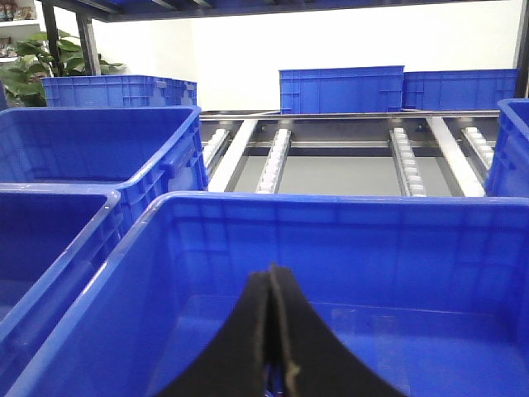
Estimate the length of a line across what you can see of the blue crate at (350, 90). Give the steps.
Physical size ~ 41.2 cm
Edge pixels: (281, 91), (402, 88)
Size in the image = sqrt((402 - 281)**2 + (91 - 88)**2) = 121 px
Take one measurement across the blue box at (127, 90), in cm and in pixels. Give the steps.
Physical size ~ 64.7 cm
Edge pixels: (45, 90), (196, 90)
Size in the image = 196 - 45 = 151 px
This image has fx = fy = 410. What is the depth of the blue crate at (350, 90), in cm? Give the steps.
Distance = focal length * physical size / size in the image = 410 * 41.2 / 121 = 139.6 cm
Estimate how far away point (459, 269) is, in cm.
47.3
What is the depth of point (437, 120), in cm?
104.1
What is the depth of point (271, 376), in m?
0.097
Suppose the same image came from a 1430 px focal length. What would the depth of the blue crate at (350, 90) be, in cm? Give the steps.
Distance = focal length * physical size / size in the image = 1430 * 41.2 / 121 = 486.9 cm
